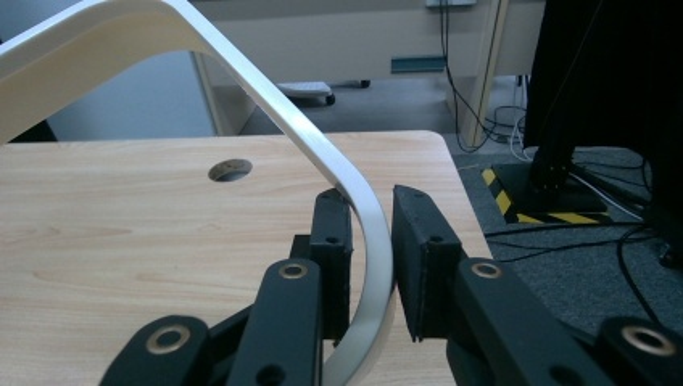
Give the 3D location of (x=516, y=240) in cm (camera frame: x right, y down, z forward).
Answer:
(55.5, 15.0, 110.0)

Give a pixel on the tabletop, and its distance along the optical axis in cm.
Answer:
(161, 217), 33.6 cm

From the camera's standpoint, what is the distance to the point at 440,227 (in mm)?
81

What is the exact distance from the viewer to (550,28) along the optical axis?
1006 millimetres

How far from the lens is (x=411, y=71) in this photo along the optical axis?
4.555 feet

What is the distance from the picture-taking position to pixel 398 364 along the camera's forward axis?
0.207 metres

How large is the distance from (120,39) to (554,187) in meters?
1.363

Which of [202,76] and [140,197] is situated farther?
[202,76]

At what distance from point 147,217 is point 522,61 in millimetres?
1424

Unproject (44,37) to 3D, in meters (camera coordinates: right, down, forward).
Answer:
(-0.145, -0.076, 0.170)

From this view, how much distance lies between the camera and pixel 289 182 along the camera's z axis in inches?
14.59

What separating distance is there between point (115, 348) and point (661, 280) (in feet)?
4.130

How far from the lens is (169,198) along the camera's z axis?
0.361 metres

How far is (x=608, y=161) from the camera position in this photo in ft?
4.478

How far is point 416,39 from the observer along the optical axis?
1.307 m

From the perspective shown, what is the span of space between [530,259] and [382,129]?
0.934m

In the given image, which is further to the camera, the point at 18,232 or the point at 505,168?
the point at 505,168

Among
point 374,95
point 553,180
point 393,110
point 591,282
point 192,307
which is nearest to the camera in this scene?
point 192,307
